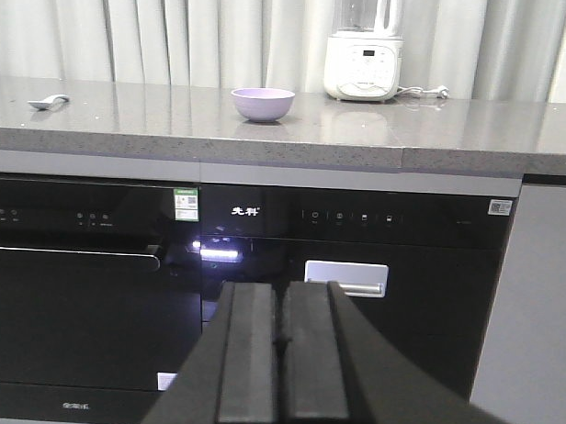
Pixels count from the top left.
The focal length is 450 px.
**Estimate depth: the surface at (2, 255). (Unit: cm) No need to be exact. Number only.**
87

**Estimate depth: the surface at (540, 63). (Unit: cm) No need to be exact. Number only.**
135

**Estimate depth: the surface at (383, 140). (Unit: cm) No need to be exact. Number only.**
84

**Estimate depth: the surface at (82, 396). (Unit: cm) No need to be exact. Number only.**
105

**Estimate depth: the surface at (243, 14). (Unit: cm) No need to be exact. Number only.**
131

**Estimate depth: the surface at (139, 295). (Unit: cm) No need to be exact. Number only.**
94

